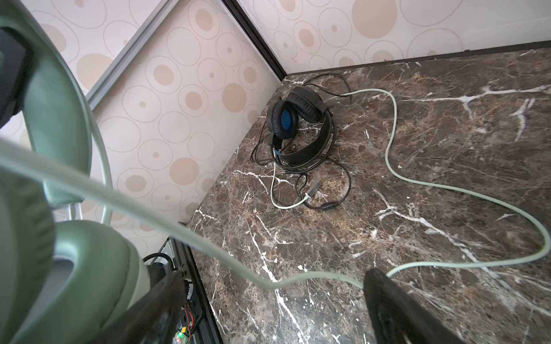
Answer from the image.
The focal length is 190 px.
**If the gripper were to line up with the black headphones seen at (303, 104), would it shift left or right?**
right

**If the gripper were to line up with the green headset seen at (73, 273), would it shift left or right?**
left

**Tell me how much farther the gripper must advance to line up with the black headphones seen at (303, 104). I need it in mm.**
433

